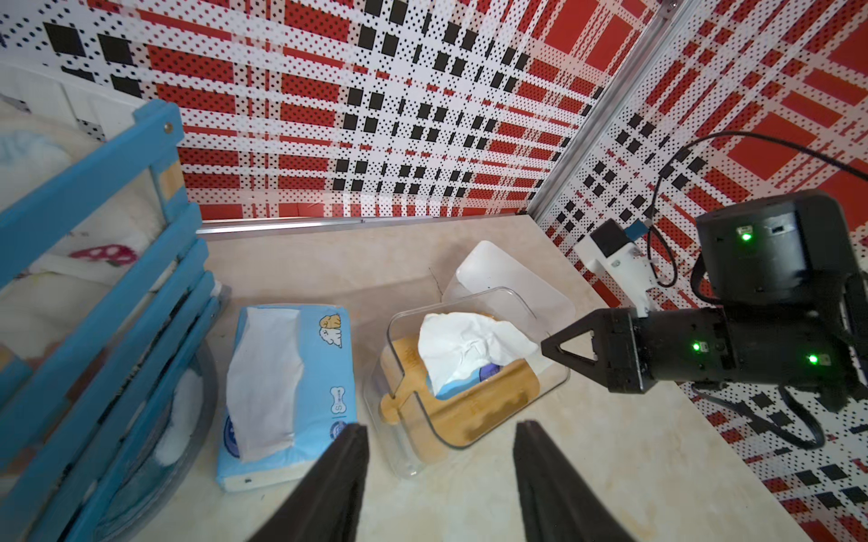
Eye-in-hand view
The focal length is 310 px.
Query: How far apart are the jaw tips and the frosted white lid seen at x=513, y=277? Give it in cm. Answer in JSON.
Result: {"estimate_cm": 43.6}
Query: What is the remaining forward travel for the fingers to reach the white tissue sheet seen at x=463, y=344? Give it in cm. Answer in JSON.
Result: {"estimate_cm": 17.1}
Query: right shift needed to reach the white tissue sheet seen at x=463, y=344? Answer in JSON.
Result: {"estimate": true}
